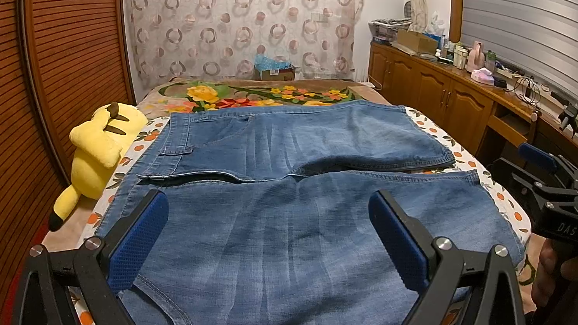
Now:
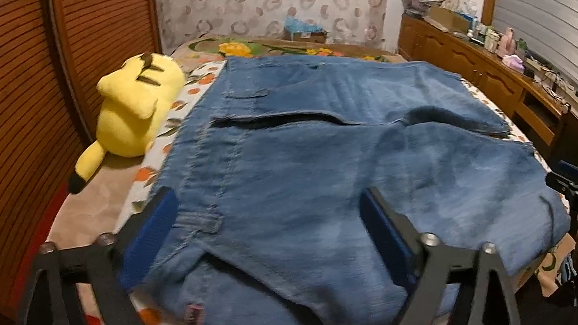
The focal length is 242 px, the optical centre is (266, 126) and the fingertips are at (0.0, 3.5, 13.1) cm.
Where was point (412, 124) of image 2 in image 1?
[309, 175]
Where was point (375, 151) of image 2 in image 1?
[256, 206]
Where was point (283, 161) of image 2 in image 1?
[182, 213]
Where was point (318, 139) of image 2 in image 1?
[208, 196]
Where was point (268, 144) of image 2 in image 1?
[172, 200]
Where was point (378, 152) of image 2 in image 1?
[262, 206]
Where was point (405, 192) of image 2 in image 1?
[284, 242]
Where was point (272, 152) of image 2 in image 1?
[174, 206]
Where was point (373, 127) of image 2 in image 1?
[259, 184]
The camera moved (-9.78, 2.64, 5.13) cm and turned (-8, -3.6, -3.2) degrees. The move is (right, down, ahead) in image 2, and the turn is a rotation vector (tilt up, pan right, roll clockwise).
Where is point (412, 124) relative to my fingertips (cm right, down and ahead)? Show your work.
In image 1: (309, 175)
Lens distortion: too large to triangulate
Depth ≈ 23.8 cm
Right of the camera ≈ 16.5 cm
Down from the camera ≈ -0.2 cm
Offset = (right, down, depth) - fingertips = (16.5, -0.2, 23.8) - (0.0, 3.5, 13.1) = (16.5, -3.7, 10.7) cm
Between the fingers? no
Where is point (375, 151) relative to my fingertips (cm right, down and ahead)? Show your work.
In image 1: (256, 206)
Lens distortion: too large to triangulate
Depth ≈ 21.0 cm
Right of the camera ≈ 10.2 cm
Down from the camera ≈ 2.4 cm
Offset = (right, down, depth) - fingertips = (10.2, 2.4, 21.0) - (0.0, 3.5, 13.1) = (10.2, -1.1, 7.9) cm
Between the fingers? no
